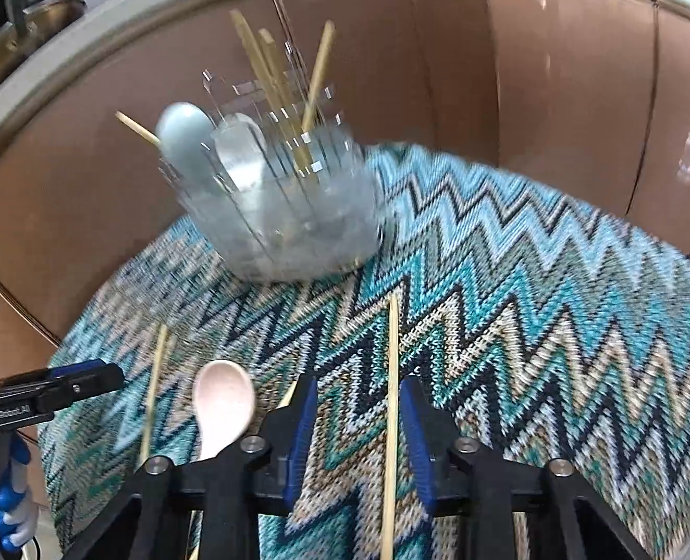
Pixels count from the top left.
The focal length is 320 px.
Need to know if point [429, 175] is further from the camera than the zigzag cloth seen at [533, 312]. (yes/no) Yes
What is the depth value of the pink spoon seen at [223, 406]? (in millimeters) Around 180 millimeters
Q: distance between point [481, 325] and the pink spoon seen at [223, 406]? (in millimeters) Around 170 millimeters
